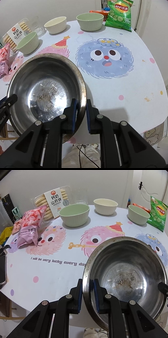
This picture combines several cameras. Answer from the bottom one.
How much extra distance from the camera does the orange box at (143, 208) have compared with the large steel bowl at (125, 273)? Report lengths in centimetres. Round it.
15cm.
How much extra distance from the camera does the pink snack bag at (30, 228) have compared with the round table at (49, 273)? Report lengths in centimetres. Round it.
3cm.
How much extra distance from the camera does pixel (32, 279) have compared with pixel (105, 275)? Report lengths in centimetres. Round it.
3cm.
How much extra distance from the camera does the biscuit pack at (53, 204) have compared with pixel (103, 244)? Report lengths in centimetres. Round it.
17cm.
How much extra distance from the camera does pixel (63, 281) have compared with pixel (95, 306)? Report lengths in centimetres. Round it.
9cm.
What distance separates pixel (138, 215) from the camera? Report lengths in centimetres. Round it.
The camera is 24cm from pixel (138, 215).
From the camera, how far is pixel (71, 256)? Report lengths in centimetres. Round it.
About 22cm from the camera.
